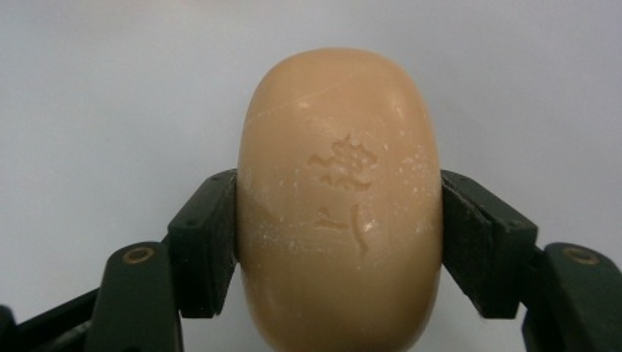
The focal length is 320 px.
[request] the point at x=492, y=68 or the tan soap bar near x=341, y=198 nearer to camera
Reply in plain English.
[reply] The tan soap bar near x=341, y=198 is in front.
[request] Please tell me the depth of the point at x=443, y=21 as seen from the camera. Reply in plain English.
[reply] The camera is 5.8 inches from the point at x=443, y=21.
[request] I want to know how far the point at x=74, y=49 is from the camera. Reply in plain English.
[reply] That's 6.1 inches.
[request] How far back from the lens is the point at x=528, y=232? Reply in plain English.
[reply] It's 2.5 inches away.
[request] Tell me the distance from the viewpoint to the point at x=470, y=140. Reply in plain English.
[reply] Roughly 5.5 inches from the viewpoint.
